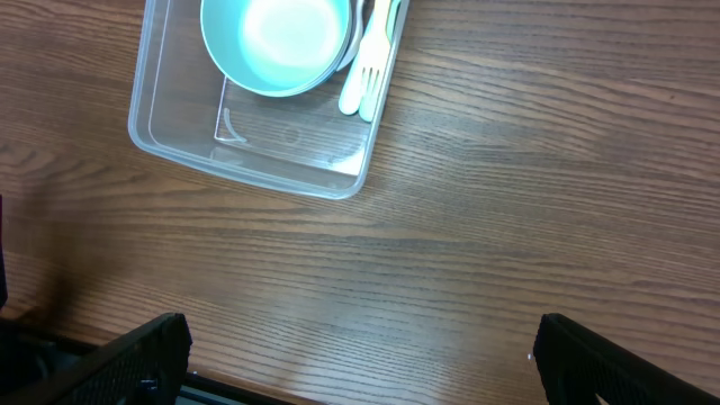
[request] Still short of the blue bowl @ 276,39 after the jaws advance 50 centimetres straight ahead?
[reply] no
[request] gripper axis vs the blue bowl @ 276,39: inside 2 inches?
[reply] no
